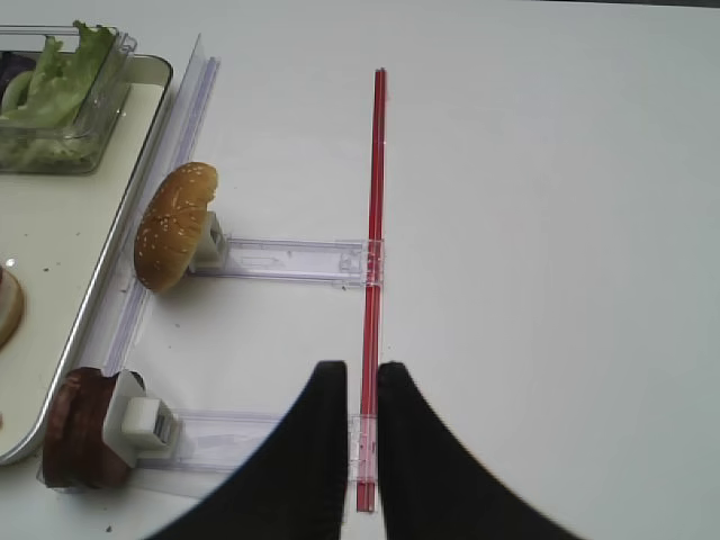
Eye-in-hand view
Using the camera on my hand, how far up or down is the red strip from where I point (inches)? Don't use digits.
Six inches down.
